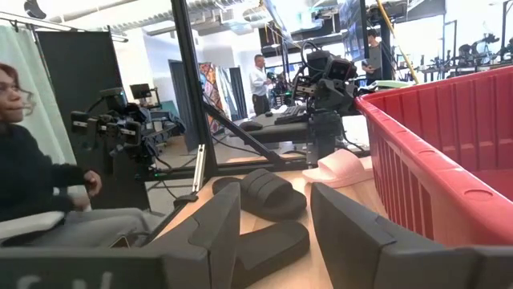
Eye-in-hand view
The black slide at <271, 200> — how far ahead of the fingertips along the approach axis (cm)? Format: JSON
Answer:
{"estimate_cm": 34.2}
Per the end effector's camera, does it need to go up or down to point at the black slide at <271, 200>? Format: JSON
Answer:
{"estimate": "down"}
